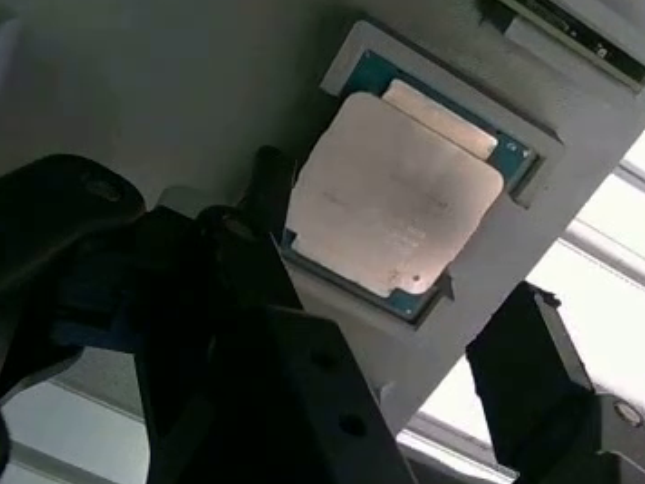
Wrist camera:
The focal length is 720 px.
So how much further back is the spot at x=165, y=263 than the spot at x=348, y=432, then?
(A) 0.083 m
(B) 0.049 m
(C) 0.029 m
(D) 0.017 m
C
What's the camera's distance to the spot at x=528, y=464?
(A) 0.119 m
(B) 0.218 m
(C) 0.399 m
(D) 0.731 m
A
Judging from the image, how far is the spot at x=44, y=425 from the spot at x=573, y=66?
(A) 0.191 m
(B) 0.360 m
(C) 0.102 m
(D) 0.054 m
A
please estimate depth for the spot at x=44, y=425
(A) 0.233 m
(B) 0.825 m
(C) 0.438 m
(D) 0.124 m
A
